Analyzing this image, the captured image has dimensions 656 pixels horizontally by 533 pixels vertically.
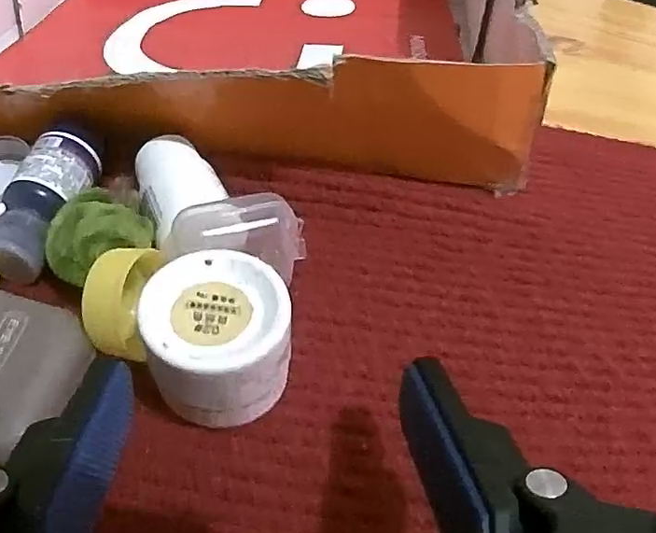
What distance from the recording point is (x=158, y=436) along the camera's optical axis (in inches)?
5.36

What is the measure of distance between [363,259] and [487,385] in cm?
5.7

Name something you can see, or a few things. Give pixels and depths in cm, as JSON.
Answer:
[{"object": "white round jar", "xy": [216, 345], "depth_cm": 12.4}]

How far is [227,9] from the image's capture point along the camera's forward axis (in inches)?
12.52

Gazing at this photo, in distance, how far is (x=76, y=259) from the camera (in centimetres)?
15.2

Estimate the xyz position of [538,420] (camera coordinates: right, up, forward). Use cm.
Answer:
(5.8, -4.2, 14.6)

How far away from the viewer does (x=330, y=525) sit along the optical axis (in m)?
0.12

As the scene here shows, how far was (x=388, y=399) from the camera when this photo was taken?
0.15 metres

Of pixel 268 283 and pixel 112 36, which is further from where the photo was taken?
pixel 112 36

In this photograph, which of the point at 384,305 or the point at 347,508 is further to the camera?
the point at 384,305

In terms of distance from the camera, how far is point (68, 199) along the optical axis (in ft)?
0.56

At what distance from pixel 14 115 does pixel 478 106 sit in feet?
0.54

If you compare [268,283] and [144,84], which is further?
[144,84]

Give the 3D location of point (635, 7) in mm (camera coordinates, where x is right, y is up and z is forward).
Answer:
(280, 220, 419)

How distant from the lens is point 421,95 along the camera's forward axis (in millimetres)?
169

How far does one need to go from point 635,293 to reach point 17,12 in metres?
0.36

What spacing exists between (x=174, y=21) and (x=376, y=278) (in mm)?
217

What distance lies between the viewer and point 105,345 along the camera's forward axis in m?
0.14
